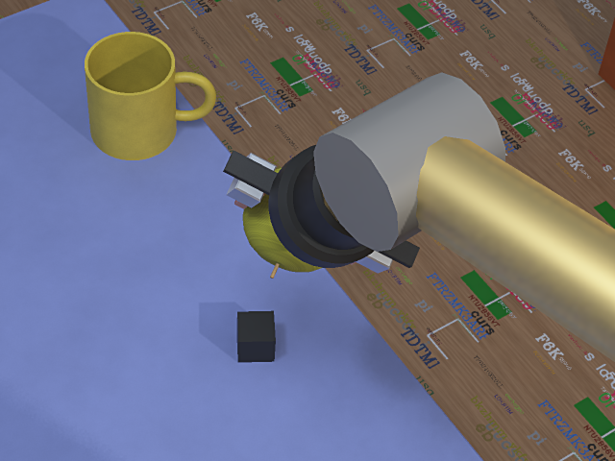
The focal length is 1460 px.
**Question:** Checking: how far is the cube seen at x=256, y=336 from my camera right now (feet)?
**Answer:** Looks like 3.9 ft.

**Question:** Give the depth of the point at x=166, y=93 relative to the camera. Answer in feet.
**Answer:** It's about 4.3 ft away.

**Question:** For this image, determine the depth of the mug seen at x=142, y=112. Answer in feet.
**Answer:** Around 4.2 ft.

**Question:** Checking: how far is the cube seen at x=256, y=336 from the mug seen at x=142, y=112 (feet)?
**Answer:** About 0.8 ft apart.

**Question:** camera distance: the point at x=513, y=158 less than the point at x=546, y=216?
**Answer:** No

**Question:** Estimate the camera's range to the point at x=155, y=152. Answer in feet.
**Answer:** I'd say 4.4 ft.

**Question:** Estimate depth: the point at x=134, y=10. Answer in feet.
**Answer:** Maybe 8.1 ft.

